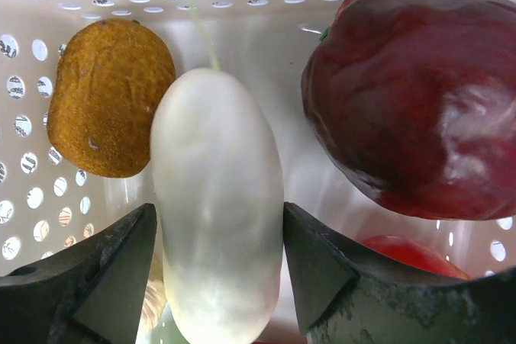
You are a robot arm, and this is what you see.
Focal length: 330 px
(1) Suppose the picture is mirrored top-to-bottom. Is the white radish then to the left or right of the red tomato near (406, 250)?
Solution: left
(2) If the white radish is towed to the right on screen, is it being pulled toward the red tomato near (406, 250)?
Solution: yes
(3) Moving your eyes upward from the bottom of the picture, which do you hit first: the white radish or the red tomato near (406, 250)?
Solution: the red tomato
